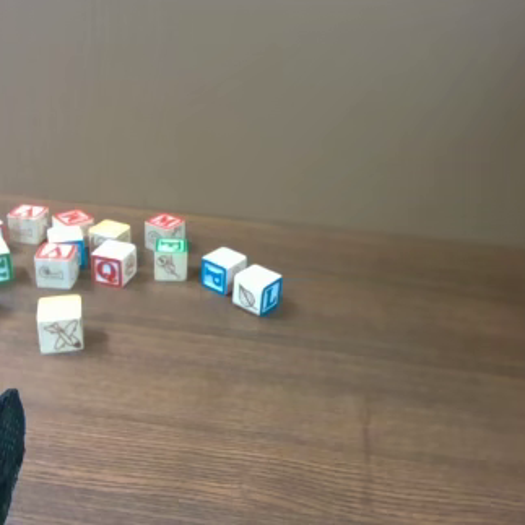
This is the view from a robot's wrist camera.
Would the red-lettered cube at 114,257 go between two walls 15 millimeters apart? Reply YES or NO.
NO
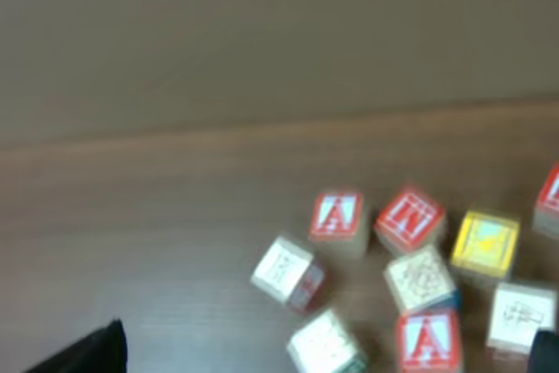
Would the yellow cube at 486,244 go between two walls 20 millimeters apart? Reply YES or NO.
NO
